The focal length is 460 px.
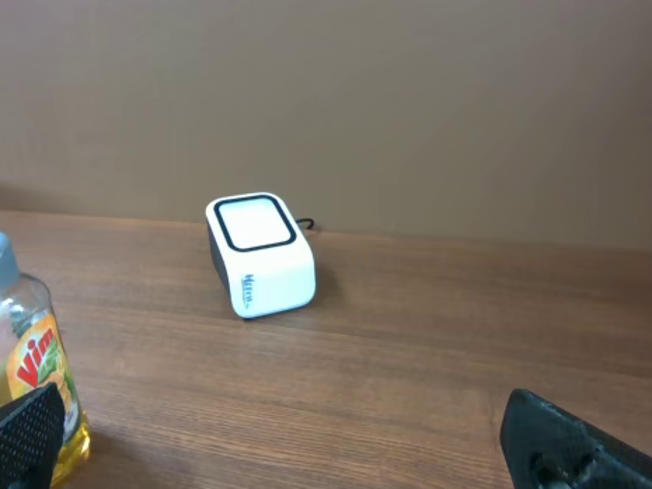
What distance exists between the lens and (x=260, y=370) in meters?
0.38

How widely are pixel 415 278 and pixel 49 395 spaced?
1.544 ft

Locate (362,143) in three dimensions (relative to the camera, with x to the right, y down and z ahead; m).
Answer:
(0.044, -0.127, 0.581)

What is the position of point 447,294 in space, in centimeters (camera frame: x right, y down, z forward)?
(12.8, 5.3, 49.6)

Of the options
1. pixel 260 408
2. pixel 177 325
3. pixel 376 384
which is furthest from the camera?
pixel 177 325

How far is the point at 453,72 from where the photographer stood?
53.0 cm

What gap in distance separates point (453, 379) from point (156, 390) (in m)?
0.24

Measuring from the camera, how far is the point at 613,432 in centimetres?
33.8

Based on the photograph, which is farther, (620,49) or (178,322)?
(620,49)

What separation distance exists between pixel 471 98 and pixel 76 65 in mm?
508

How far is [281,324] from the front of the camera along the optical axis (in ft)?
1.44

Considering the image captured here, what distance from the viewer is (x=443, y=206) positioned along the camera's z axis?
0.60 metres

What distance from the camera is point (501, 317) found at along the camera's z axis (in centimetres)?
46.1

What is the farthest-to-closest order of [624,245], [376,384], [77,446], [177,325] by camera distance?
[624,245] > [177,325] > [376,384] > [77,446]

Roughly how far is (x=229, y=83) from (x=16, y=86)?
318mm

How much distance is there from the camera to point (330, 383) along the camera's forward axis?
0.37m

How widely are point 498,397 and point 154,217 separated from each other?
0.52 metres

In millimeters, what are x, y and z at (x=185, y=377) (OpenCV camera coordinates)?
(-116, 110, 366)

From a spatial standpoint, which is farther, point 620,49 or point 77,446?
point 620,49

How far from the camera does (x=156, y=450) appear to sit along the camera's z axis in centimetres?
30.1

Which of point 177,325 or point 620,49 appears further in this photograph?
point 620,49

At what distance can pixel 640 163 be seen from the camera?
553 millimetres

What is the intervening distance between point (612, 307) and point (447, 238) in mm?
202
